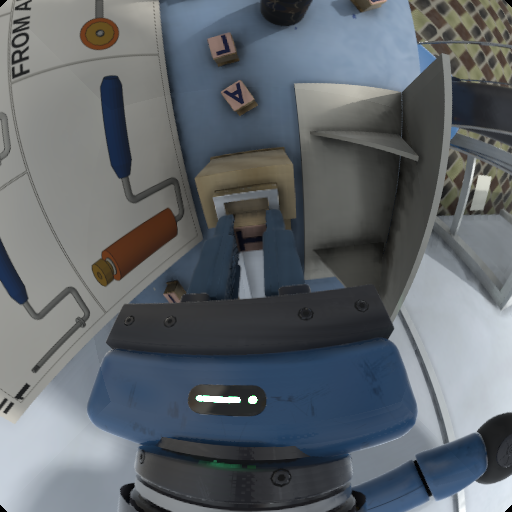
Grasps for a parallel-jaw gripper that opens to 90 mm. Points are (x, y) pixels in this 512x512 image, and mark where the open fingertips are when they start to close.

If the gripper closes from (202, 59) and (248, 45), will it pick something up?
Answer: Yes

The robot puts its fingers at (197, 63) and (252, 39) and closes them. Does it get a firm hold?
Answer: Yes

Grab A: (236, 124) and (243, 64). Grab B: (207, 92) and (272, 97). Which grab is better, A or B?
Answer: B

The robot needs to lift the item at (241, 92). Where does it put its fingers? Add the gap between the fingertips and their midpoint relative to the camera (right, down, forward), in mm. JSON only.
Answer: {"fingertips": [[219, 110], [259, 85]], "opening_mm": 43, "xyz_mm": [-15, -141, 155]}

